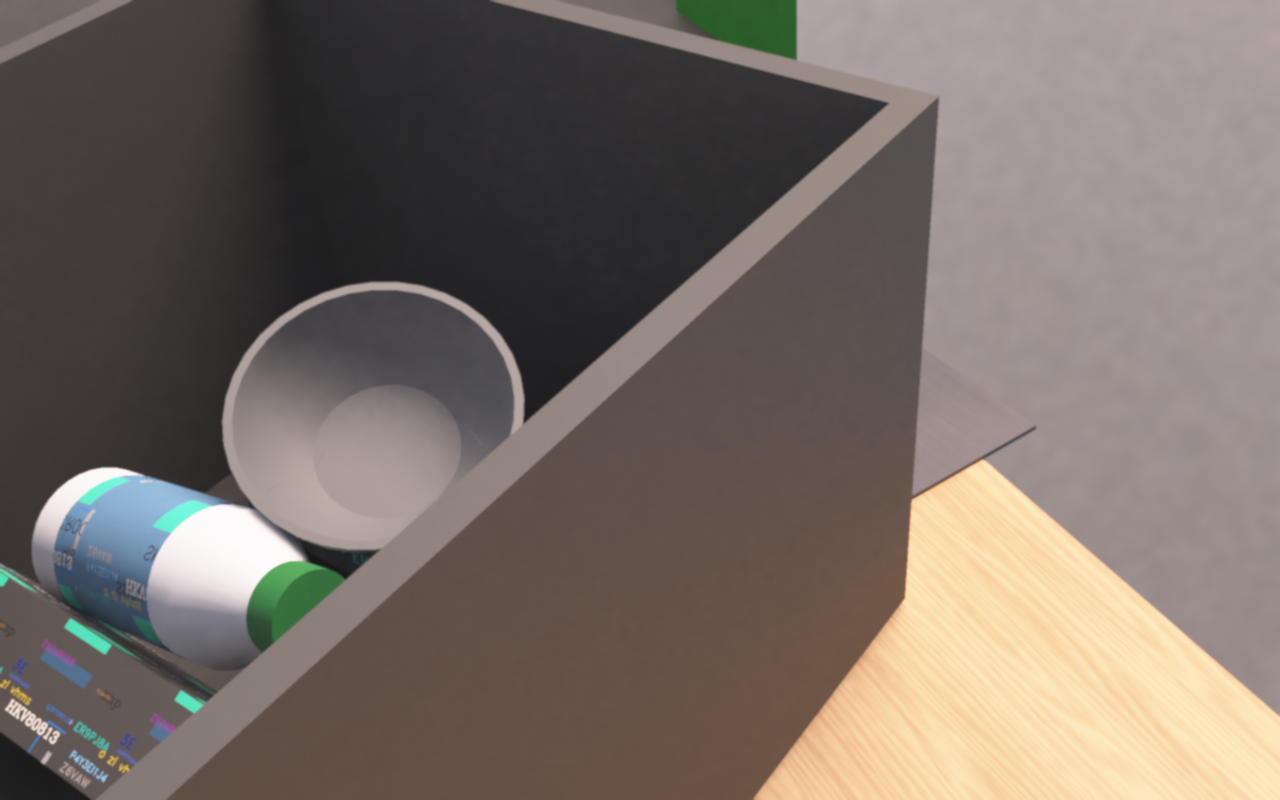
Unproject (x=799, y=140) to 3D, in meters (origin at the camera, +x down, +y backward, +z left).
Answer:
(-0.083, -0.463, -0.051)

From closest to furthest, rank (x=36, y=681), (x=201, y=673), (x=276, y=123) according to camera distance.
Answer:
(x=36, y=681)
(x=201, y=673)
(x=276, y=123)

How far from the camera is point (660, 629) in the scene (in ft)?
1.314

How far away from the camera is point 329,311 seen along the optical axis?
49.4 cm

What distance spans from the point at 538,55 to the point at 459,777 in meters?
0.272

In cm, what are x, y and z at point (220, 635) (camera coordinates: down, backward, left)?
(7.1, -44.0, 12.7)

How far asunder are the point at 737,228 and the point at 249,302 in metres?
0.242

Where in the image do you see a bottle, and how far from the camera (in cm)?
(175, 567), 44.2 cm

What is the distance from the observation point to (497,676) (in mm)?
337

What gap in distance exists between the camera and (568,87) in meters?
0.512

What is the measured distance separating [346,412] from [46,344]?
0.443ft

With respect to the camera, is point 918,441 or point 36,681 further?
point 918,441

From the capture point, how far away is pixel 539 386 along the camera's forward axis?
625 millimetres

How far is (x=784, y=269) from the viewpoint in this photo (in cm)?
38.9

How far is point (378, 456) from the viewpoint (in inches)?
19.60

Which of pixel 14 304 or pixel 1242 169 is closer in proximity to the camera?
pixel 14 304

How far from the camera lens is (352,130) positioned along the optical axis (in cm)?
60.3

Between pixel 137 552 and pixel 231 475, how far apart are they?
0.202 m
